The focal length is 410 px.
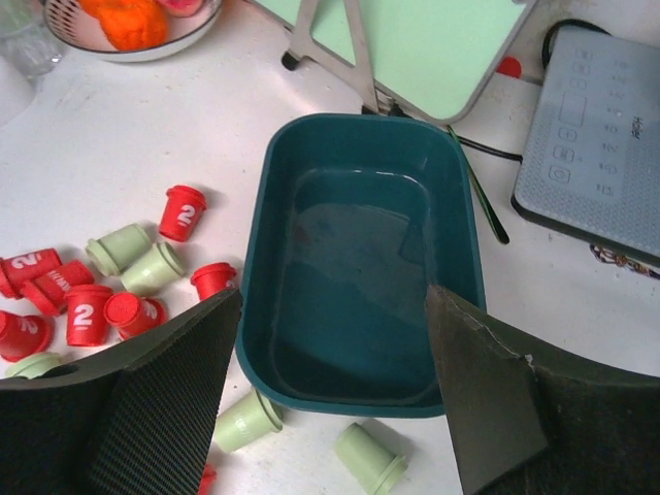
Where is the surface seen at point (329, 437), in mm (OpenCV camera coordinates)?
(-3, 133, 287)

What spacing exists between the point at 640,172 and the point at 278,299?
13.12 inches

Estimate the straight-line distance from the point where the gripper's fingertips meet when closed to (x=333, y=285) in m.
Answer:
0.194

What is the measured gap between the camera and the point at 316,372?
30.7 cm

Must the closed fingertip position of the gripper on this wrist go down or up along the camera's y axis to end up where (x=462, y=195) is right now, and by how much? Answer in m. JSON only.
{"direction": "up", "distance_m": 0.061}

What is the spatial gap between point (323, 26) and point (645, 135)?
1.076 ft

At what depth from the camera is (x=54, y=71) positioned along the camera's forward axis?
1.538ft

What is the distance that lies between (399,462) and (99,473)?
22.3cm

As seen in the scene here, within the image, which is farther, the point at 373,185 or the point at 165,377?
the point at 373,185

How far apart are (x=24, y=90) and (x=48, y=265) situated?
0.789 ft

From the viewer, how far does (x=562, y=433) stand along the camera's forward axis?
0.198 feet

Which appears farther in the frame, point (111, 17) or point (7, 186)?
point (111, 17)

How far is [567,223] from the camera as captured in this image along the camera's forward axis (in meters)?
0.326

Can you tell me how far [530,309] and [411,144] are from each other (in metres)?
0.175

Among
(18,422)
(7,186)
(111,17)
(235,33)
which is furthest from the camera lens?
(235,33)

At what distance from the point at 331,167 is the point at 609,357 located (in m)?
0.289

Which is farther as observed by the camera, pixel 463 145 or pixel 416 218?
pixel 463 145

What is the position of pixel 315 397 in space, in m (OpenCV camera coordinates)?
(-0.013, 0.108, 0.296)

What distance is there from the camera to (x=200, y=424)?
0.357ft

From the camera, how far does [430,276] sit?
13.69 inches

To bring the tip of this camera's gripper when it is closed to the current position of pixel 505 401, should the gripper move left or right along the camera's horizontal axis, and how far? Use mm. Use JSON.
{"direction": "right", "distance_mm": 40}

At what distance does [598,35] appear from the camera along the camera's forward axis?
0.445m

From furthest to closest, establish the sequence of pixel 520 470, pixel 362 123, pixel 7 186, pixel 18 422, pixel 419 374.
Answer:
pixel 7 186
pixel 362 123
pixel 419 374
pixel 520 470
pixel 18 422

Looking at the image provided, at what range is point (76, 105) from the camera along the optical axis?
1.451 ft

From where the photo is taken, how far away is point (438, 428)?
292mm

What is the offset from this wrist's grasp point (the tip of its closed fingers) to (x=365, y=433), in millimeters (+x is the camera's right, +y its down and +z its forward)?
(27, 105, 121)

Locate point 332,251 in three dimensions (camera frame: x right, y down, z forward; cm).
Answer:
(0.0, 0.1, 35.8)
